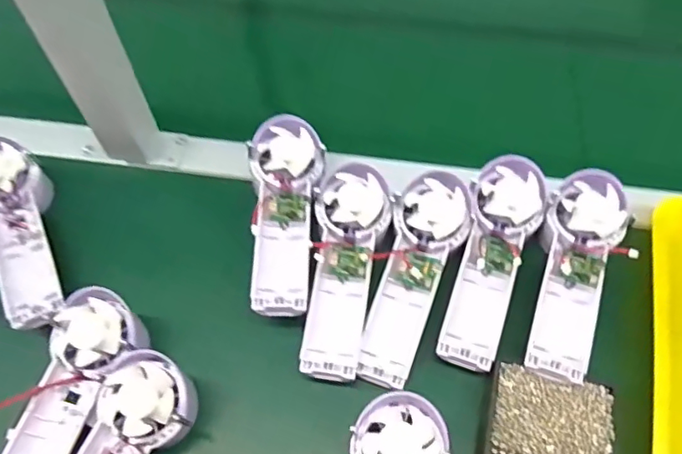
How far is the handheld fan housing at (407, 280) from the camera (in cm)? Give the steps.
Opposite edges: (445, 170), (389, 387)
Physical size ≈ 17.9 cm
Size in the image = √((445 − 389)² + (387 − 170)²) = 224 px
Focal length ≈ 550 px
Distance = focal length × physical size ÷ size in the image = 550 × 17.9 ÷ 224 = 44.0 cm
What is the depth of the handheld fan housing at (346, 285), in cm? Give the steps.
Opposite edges: (357, 162), (336, 381)
Physical size ≈ 17.5 cm
Size in the image = √((357 − 336)² + (381 − 162)²) = 220 px
Distance = focal length × physical size ÷ size in the image = 550 × 17.5 ÷ 220 = 43.8 cm
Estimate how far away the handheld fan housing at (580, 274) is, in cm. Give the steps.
Opposite edges: (602, 169), (543, 375)
Physical size ≈ 16.8 cm
Size in the image = √((602 − 543)² + (375 − 169)²) = 214 px
Distance = focal length × physical size ÷ size in the image = 550 × 16.8 ÷ 214 = 43.2 cm
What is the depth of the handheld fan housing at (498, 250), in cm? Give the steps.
Opposite edges: (518, 155), (471, 370)
Physical size ≈ 17.7 cm
Size in the image = √((518 − 471)² + (370 − 155)²) = 220 px
Distance = focal length × physical size ÷ size in the image = 550 × 17.7 ÷ 220 = 44.2 cm
